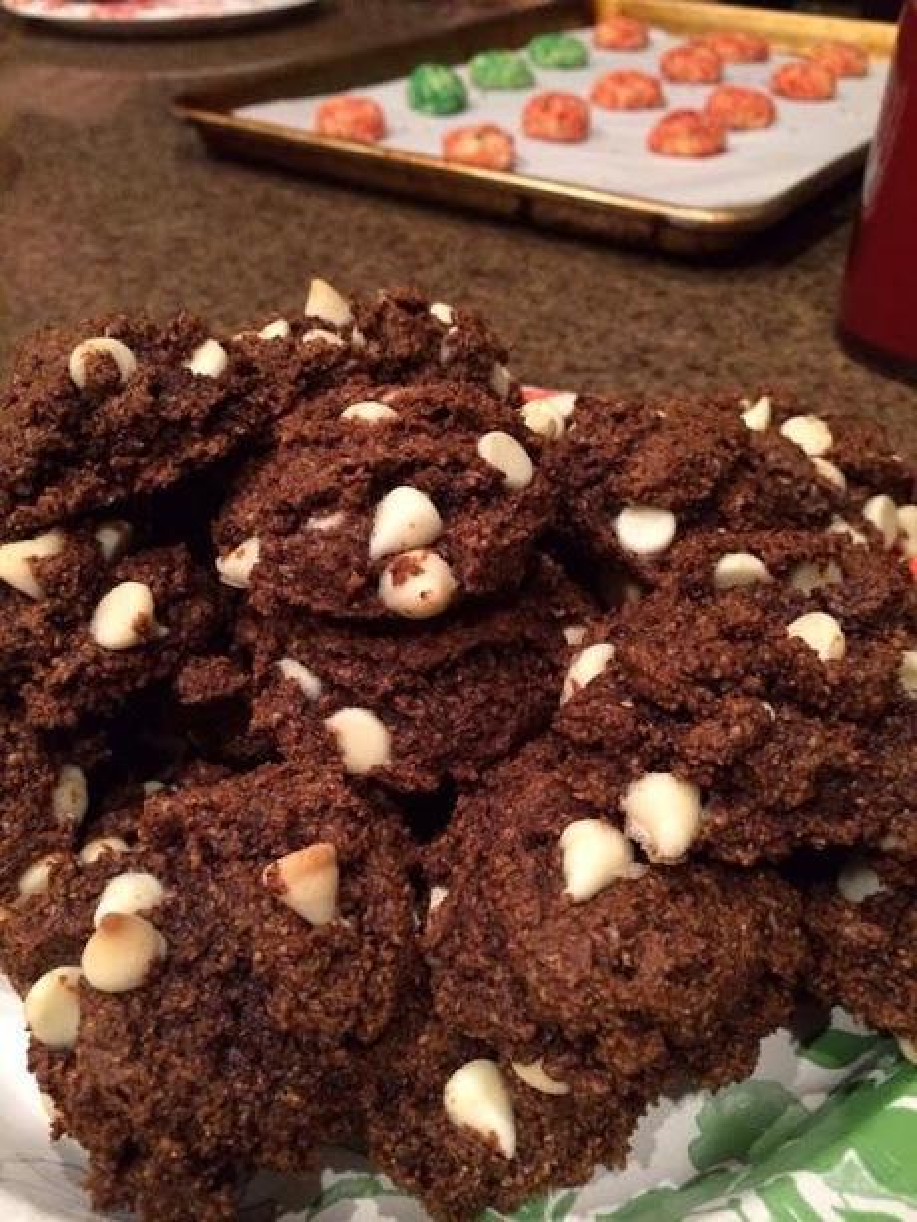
please estimate depth for the white chocolate chip at x=481, y=1103 Answer: 11.2 in.
From this vantage point, how far off is the cookie with white chips at x=603, y=933? Answer: 11.0 in.
Estimate the distance from the camera to the spot at pixel x=529, y=933. Answer: 11.1 in.
Determine whether the spot at pixel x=26, y=800 is positioned at a distance of less than 22 in from the camera. Answer yes or no. Answer: Yes.
distance camera the spot at pixel x=780, y=931 Answer: 11.3 in.
distance from camera to the spot at pixel x=46, y=770? Answer: 12.1 in.
